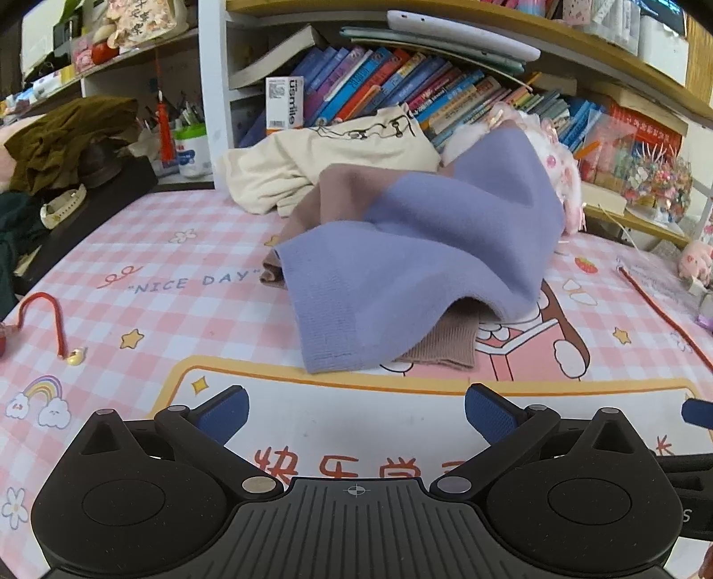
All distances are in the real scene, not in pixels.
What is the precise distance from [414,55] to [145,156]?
0.536 meters

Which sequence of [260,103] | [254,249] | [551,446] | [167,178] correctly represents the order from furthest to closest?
1. [167,178]
2. [260,103]
3. [254,249]
4. [551,446]

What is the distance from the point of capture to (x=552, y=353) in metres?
0.253

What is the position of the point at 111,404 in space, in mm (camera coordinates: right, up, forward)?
(-189, -75, 195)

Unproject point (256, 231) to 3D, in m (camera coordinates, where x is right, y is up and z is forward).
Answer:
(-0.126, 0.093, 0.392)

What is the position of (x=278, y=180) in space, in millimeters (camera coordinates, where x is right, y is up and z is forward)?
(-113, 181, 441)

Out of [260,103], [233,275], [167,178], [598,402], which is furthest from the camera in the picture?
[167,178]

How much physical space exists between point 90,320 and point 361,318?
27.9 centimetres

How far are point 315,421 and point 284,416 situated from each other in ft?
0.068

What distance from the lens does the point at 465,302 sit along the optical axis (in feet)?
0.949

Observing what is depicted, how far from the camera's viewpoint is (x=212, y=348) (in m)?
0.247

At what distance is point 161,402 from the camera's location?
0.204m

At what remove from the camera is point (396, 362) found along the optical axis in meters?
0.244

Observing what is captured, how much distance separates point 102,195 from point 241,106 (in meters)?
0.285

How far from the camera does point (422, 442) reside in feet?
0.639

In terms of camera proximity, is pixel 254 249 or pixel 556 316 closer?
pixel 556 316

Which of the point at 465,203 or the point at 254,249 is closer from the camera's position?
the point at 465,203

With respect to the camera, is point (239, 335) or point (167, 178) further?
point (167, 178)

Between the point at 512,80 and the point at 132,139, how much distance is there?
73.9 cm

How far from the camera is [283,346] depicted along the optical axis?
0.253 m

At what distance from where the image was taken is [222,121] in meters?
0.432

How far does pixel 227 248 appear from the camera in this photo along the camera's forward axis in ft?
1.191

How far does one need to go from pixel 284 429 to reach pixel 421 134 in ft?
1.472
